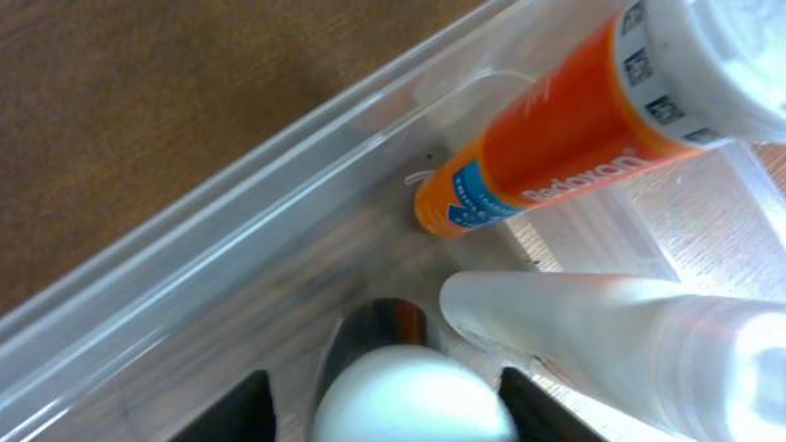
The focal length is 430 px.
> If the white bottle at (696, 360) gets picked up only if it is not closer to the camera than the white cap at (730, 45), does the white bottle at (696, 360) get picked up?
yes
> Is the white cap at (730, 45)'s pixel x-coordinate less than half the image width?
no
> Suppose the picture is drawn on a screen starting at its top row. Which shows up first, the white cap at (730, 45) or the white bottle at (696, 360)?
the white cap
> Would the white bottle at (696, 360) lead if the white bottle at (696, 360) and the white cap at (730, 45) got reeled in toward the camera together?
no
